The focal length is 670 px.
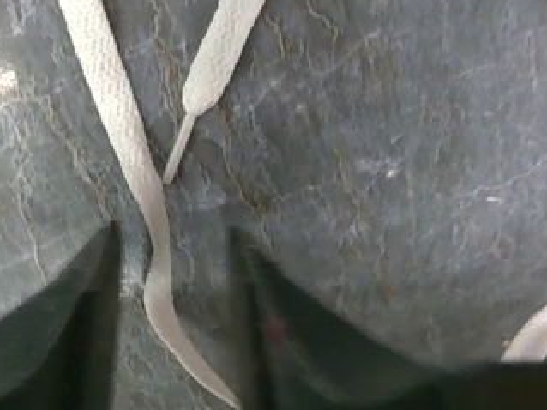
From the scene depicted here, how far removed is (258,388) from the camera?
8.9 centimetres

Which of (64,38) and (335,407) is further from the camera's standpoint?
(64,38)

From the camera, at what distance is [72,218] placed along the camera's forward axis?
0.147 metres

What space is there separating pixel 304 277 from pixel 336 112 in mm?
43

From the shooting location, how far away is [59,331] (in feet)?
0.287

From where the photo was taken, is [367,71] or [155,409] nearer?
[367,71]

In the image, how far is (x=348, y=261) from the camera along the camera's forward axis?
169 millimetres

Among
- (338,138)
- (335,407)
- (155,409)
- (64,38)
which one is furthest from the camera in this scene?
(155,409)

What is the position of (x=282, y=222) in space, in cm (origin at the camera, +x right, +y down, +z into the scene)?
(0.2, 0.4, 16.0)

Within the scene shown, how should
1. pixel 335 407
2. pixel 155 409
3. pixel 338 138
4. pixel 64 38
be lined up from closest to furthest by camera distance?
pixel 335 407 → pixel 64 38 → pixel 338 138 → pixel 155 409

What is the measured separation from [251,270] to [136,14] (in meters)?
0.056

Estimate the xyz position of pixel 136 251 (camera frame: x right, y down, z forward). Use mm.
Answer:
(-32, 11, 155)

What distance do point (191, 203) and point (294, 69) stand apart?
38mm

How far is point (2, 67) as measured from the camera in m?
0.129

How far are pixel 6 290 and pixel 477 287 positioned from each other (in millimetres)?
118

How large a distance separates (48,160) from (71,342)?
0.065m

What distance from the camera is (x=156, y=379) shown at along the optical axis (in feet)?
0.568

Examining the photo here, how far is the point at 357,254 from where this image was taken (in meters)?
0.169

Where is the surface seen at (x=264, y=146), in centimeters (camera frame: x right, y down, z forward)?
(-0.2, -1.3, 15.0)

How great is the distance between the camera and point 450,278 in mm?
179

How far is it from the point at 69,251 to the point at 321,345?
0.083m

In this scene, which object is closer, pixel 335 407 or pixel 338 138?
pixel 335 407

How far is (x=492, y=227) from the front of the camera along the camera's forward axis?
0.571 feet
